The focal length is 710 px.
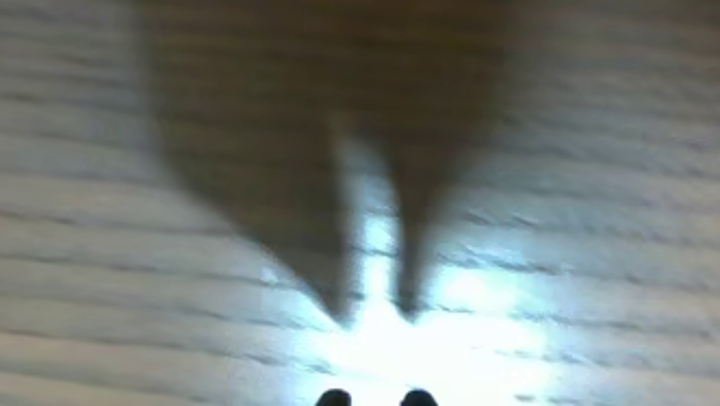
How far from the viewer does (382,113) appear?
0.09m

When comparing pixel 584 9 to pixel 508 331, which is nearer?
pixel 584 9

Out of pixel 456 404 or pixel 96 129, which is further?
pixel 456 404

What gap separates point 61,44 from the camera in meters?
0.09

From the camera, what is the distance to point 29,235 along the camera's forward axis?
0.341 ft

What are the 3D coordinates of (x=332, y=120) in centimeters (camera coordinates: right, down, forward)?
(-0.4, -1.1, 9.4)

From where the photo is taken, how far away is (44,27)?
8.9 cm

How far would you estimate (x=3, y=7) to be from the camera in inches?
3.46

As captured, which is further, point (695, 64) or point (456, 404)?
point (456, 404)

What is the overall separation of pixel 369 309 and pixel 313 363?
0.55 inches

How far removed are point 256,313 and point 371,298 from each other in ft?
0.06

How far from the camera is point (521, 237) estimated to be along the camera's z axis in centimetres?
10.1

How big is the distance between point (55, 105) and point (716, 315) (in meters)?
0.10

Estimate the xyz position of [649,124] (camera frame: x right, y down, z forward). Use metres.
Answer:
(0.038, -0.010, 0.092)

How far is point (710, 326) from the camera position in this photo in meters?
0.11

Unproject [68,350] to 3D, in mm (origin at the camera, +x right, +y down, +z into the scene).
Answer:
(-47, 24, 114)

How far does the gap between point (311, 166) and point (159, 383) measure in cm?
4.7

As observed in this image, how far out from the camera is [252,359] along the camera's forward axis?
11.3 centimetres

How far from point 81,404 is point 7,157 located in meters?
0.05

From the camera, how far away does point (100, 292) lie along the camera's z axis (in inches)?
4.27

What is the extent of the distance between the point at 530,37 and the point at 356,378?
60 millimetres
